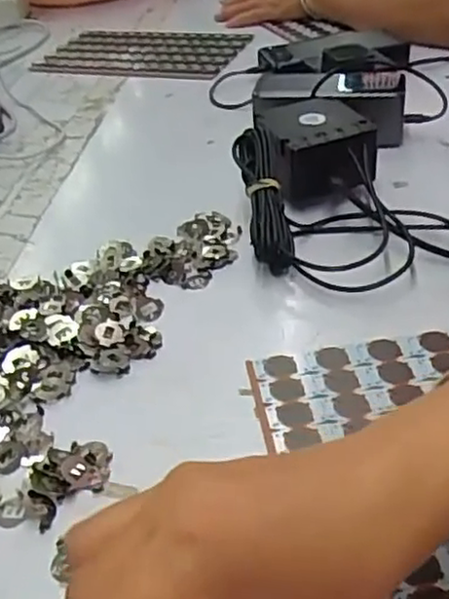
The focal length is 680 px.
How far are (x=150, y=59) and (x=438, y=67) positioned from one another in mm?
347

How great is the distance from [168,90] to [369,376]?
1.638 ft

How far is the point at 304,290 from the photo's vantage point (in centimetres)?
44.1

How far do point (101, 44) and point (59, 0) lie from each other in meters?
0.327

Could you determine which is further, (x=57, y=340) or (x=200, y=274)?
(x=200, y=274)

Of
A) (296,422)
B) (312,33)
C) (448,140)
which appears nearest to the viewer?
(296,422)

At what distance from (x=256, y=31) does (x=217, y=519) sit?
31.20 inches

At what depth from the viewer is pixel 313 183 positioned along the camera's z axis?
50.1 centimetres

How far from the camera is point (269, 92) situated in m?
0.588

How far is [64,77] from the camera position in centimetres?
81.4

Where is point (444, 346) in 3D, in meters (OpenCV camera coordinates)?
(0.124, 0.026, 0.390)

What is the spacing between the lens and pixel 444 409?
0.863 feet

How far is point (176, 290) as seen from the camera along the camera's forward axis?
454 mm

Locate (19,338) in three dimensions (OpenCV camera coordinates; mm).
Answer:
(-124, 24, 410)

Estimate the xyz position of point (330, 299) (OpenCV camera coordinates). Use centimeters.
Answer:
(6.6, 0.0, 43.1)

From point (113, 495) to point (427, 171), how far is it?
1.210ft

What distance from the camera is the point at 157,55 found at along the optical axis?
85.3cm

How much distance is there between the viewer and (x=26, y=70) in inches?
33.21

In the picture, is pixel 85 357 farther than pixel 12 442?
Yes

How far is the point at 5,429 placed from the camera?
0.368 m

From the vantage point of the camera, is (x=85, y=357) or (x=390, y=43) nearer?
(x=85, y=357)

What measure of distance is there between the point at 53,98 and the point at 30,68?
12.3 cm

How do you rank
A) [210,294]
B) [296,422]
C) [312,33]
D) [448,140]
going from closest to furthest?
[296,422]
[210,294]
[448,140]
[312,33]
